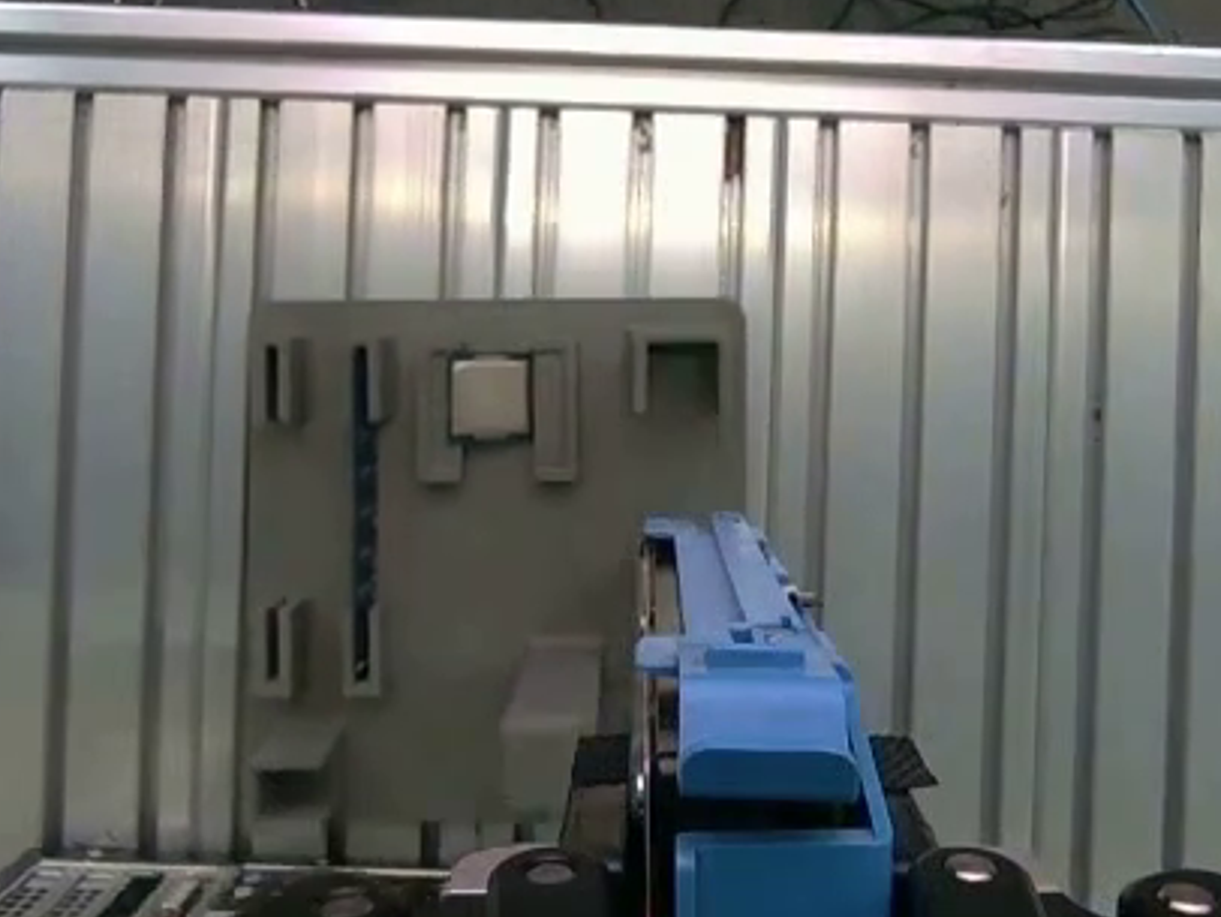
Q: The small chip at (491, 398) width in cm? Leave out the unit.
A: 3.2
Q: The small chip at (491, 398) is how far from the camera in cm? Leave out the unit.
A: 49.2
